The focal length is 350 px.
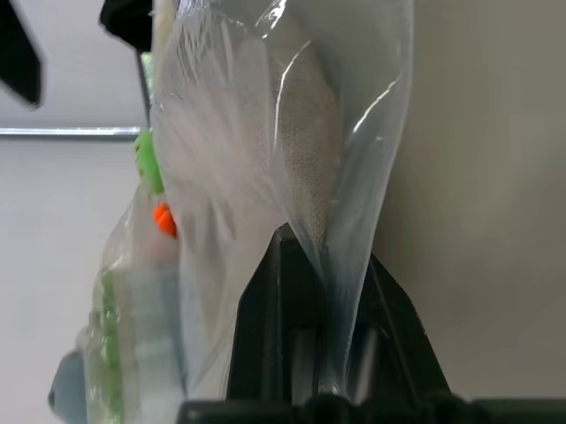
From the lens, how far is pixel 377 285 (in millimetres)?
69

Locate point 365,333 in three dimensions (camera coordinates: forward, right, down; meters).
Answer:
(0.065, 0.016, 0.022)

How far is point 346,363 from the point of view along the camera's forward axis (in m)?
0.069

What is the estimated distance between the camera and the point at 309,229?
75 millimetres

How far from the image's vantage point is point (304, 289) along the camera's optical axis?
6.7 cm

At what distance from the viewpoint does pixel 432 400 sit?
54mm

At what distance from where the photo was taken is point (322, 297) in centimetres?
6.9

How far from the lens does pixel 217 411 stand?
0.049 metres

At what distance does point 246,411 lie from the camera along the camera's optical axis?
0.050 metres

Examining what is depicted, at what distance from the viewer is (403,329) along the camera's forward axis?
0.208 ft

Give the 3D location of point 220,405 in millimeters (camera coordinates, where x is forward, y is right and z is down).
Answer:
(49, -9, 27)
